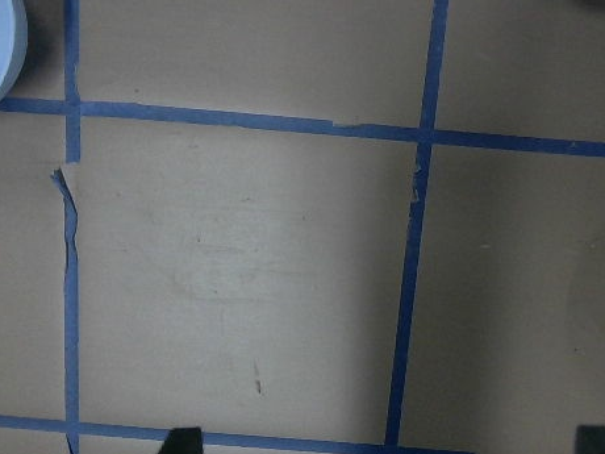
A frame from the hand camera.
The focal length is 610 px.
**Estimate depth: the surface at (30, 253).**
44 centimetres

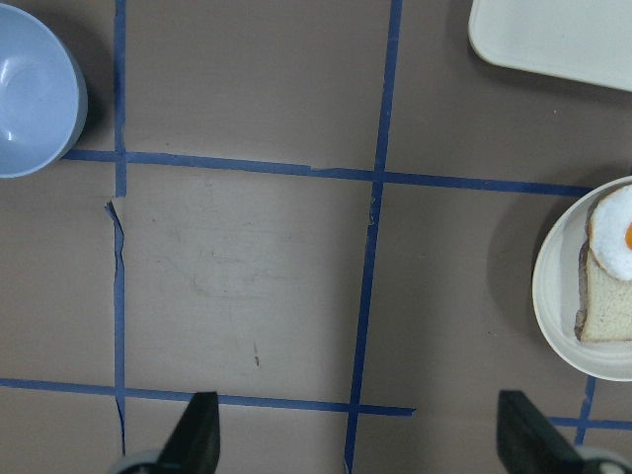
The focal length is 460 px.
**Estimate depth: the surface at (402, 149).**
42 centimetres

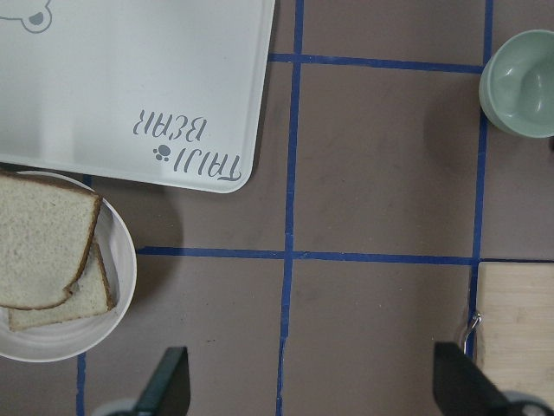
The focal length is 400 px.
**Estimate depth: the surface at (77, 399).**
48 centimetres

